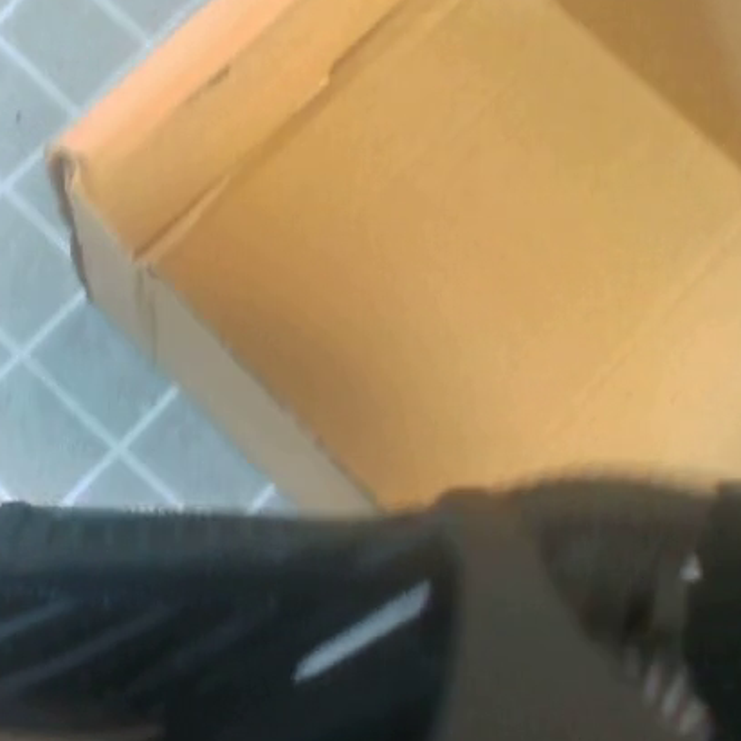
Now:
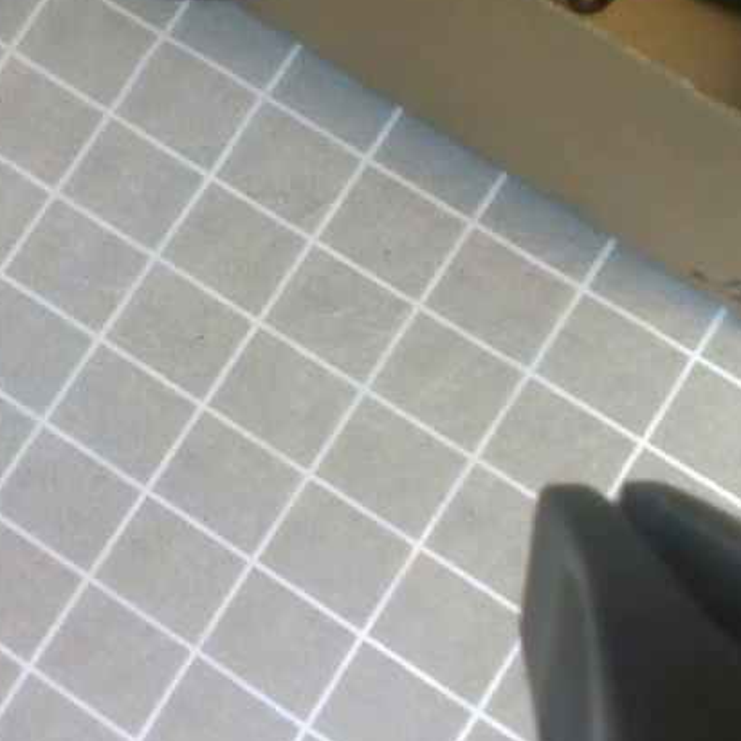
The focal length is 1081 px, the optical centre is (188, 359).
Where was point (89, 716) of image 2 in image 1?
out of view
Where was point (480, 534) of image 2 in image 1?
out of view
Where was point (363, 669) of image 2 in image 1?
out of view
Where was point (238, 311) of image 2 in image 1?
out of view
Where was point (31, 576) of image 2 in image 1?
out of view
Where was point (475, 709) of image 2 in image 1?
out of view
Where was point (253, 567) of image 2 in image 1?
out of view
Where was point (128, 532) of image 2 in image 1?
out of view
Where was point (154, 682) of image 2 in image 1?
out of view
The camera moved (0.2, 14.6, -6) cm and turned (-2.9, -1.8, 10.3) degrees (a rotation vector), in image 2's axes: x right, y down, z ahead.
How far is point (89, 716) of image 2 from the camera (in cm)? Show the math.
Same point in image 1: out of view, so can't triangulate
Depth by eye ~ 40.2 cm
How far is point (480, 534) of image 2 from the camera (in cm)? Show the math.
Same point in image 1: out of view, so can't triangulate
Depth by eye ~ 40.6 cm
